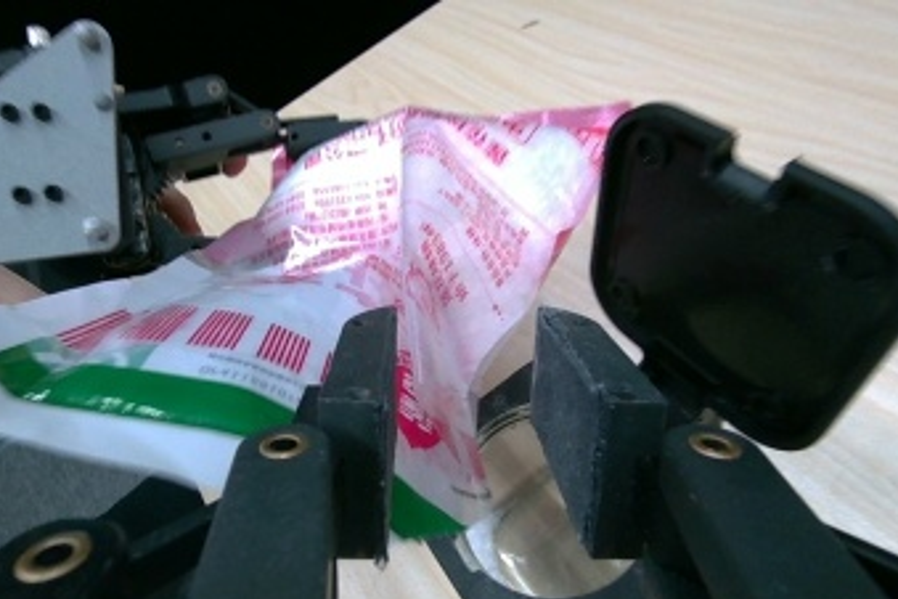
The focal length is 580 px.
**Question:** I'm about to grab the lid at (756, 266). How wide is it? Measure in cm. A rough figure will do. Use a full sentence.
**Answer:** The true width of the lid at (756, 266) is 7 centimetres.

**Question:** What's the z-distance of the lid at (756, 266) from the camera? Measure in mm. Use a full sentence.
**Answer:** Seen from the camera, the lid at (756, 266) lies at a depth of 121 millimetres.

